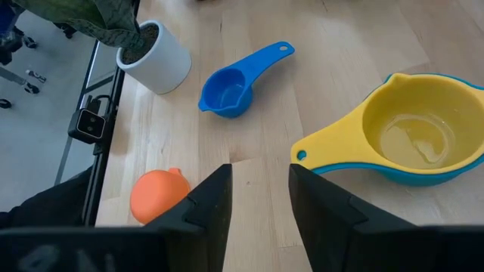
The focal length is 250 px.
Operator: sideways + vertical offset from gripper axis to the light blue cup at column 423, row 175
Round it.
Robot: Right 4 inches, down 1 inch.
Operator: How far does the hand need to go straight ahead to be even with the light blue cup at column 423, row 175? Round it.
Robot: About 2 inches.
